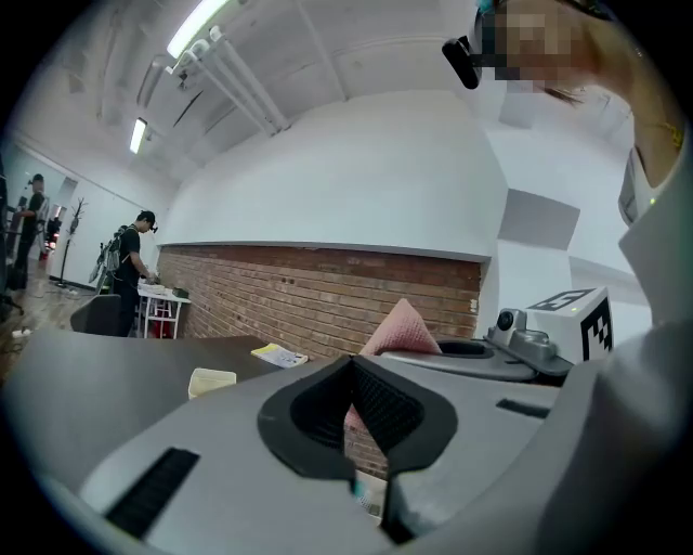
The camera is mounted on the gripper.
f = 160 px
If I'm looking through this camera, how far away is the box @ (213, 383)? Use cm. Estimated at 34.7 centimeters.
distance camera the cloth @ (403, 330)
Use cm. Depth: 10.5 centimeters.
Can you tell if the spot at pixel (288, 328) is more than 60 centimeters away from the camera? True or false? true
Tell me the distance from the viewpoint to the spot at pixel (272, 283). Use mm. Approximately 1101 millimeters.
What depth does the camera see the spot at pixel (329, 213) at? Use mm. The spot at pixel (329, 213) sits about 903 millimeters away.
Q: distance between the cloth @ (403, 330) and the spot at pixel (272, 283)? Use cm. roughly 115.1 centimeters
